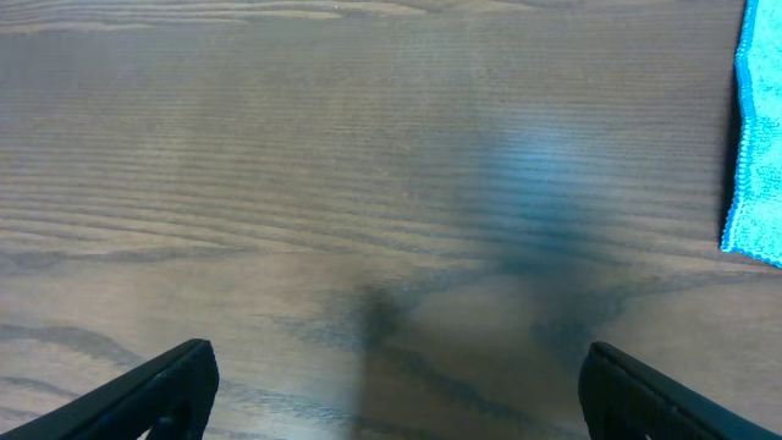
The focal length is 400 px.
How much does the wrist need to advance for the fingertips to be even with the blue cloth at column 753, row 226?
Moving straight along its axis, the tool tip reaches the level of the blue cloth at column 753, row 226 after 0.089 metres.

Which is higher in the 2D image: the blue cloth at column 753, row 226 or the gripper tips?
In the 2D image, the blue cloth at column 753, row 226 appears higher than the gripper tips.

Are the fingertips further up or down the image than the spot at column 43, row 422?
In the image, the fingertips appear further up.

